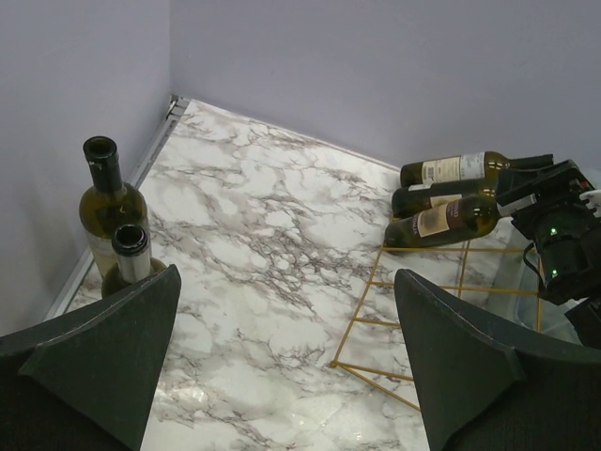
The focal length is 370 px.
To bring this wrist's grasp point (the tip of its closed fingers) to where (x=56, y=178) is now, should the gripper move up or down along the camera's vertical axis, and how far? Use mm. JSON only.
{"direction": "up", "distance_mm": 86}

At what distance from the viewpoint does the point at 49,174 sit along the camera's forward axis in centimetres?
45.4

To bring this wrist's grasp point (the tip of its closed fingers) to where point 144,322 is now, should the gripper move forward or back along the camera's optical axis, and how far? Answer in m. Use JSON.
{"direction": "back", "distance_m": 0.034}

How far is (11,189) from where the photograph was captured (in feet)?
1.29

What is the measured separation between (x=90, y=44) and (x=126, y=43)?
0.10m

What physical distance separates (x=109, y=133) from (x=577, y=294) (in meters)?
0.69

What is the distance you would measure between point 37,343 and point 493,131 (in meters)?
0.90

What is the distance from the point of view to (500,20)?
62.7cm

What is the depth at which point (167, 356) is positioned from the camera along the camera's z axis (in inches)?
21.21

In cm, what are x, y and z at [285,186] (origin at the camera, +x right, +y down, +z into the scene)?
(-3.9, -9.2, 77.6)

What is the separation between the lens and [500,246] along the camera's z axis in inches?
34.14

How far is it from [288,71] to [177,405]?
0.64 metres

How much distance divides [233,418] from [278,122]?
0.63 meters

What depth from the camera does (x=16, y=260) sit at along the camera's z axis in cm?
43.5

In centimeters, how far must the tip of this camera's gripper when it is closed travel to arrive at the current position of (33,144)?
41.2

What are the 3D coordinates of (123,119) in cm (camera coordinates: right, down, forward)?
(-30.8, -18.9, 62.5)

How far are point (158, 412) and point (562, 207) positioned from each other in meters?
0.59

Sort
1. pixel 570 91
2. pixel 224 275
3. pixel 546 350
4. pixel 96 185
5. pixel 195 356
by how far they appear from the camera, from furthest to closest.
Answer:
pixel 570 91 > pixel 224 275 > pixel 195 356 > pixel 96 185 > pixel 546 350

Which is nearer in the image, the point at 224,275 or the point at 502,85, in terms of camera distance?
the point at 224,275

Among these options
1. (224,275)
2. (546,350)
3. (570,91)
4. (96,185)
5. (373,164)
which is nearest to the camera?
(546,350)

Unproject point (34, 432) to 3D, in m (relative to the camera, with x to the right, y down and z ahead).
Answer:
(-0.052, 0.039, 0.070)

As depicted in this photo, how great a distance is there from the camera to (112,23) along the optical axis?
0.51 meters

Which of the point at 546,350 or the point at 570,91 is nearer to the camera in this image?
the point at 546,350

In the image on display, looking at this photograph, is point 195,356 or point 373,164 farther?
point 373,164

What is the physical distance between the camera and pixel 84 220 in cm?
41.5

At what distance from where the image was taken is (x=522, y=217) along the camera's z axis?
1.592 ft

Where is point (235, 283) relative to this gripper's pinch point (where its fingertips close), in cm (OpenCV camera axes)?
(-11.0, 7.2, 48.0)
